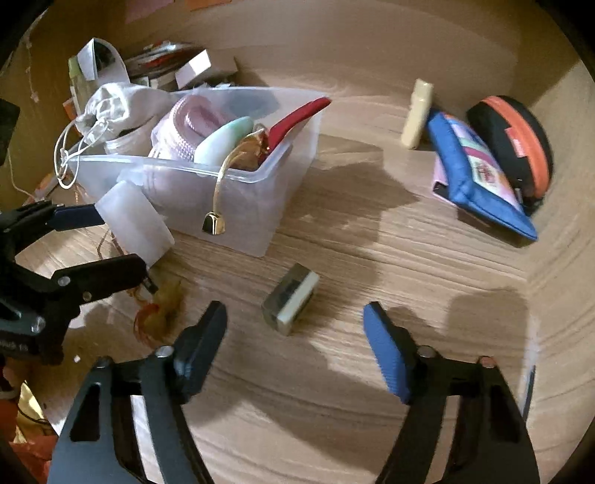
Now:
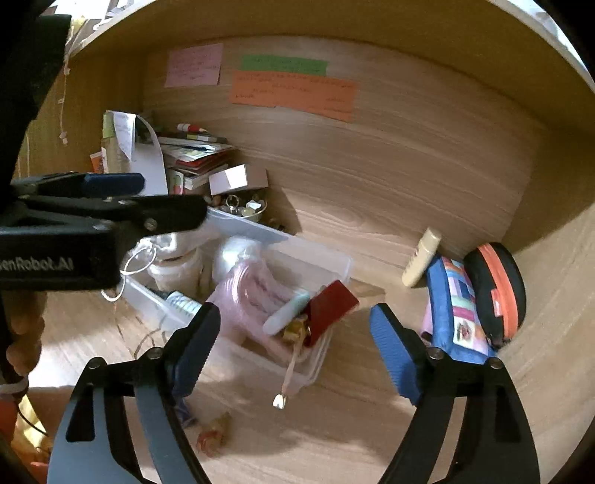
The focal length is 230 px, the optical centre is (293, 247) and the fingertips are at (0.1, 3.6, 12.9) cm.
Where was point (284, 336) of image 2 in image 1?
[236, 156]
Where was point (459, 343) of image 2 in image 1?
[482, 184]
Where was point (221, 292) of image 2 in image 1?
[159, 126]
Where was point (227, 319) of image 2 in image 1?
[166, 150]
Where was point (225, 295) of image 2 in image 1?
[162, 126]
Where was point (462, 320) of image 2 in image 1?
[480, 160]
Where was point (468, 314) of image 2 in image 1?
[485, 157]
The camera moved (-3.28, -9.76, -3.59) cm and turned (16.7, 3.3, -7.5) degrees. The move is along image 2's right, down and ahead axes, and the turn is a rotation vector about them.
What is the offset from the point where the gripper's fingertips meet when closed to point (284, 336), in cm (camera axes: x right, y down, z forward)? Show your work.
Same point in image 1: (236, 156)
Lens distortion: too large to triangulate
Depth by eye ≈ 18.0 cm
Right of the camera ≈ -0.8 cm
Down from the camera ≈ 7.3 cm
Offset = (right, down, depth) - fingertips = (-0.8, 7.3, 18.0) - (0.1, 3.6, 12.9) = (-0.9, 3.7, 5.1) cm
Between the fingers? no
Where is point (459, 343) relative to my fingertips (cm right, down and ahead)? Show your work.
Same point in image 1: (482, 184)
Lens distortion: too large to triangulate
Depth by eye ≈ 19.3 cm
Right of the camera ≈ 18.8 cm
Down from the camera ≈ 10.8 cm
Offset = (right, down, depth) - fingertips = (18.8, 10.8, 19.3) - (0.1, 3.6, 12.9) = (18.7, 7.2, 6.4) cm
Between the fingers? no
